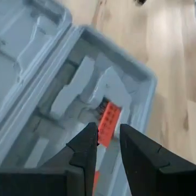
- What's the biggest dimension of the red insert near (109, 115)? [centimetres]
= 4.6
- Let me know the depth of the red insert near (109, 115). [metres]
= 0.190
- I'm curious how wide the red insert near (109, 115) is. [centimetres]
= 1.9
